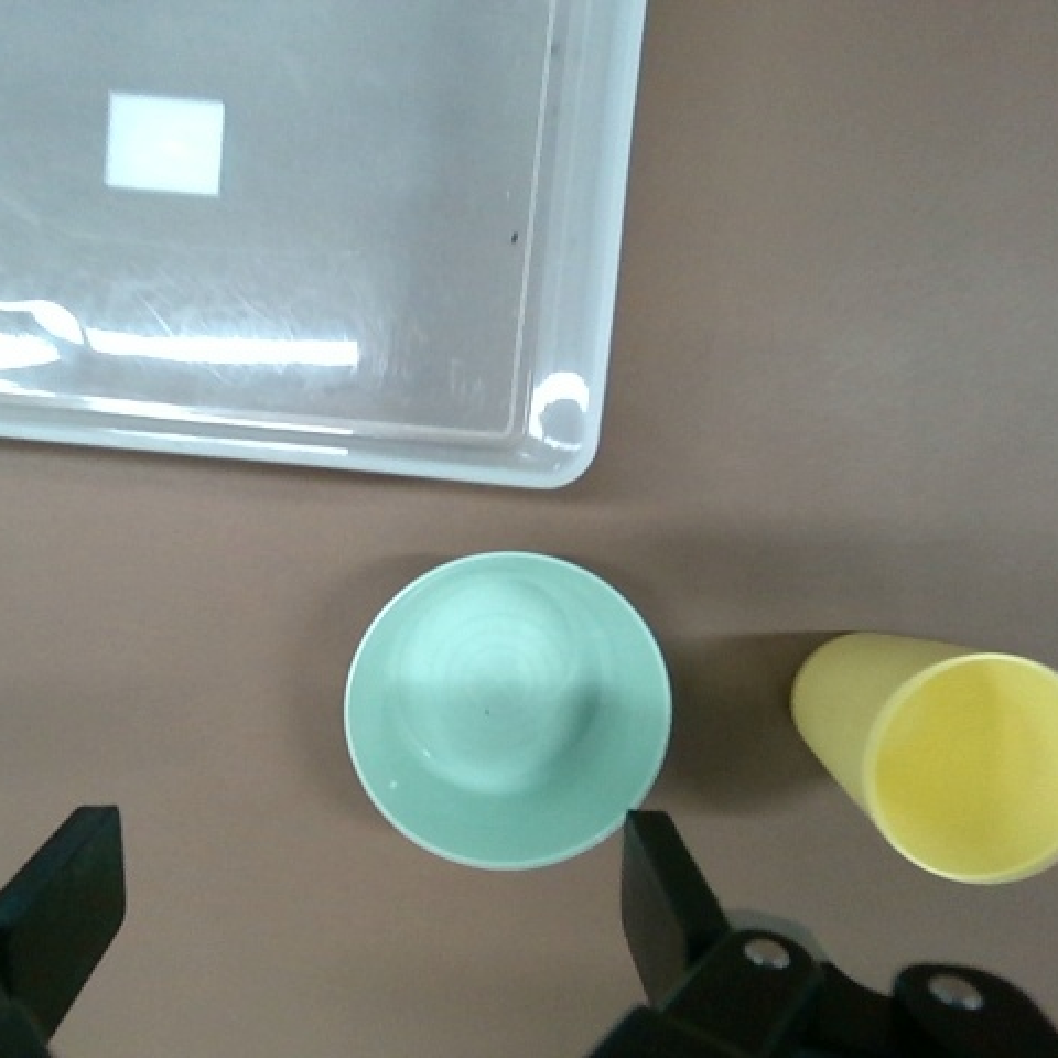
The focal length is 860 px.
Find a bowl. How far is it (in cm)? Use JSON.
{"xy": [508, 708], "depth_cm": 35.8}
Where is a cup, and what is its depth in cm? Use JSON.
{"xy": [953, 757], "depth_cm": 32.4}
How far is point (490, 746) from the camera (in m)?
0.359
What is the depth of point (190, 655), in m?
0.355
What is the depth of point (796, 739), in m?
0.358
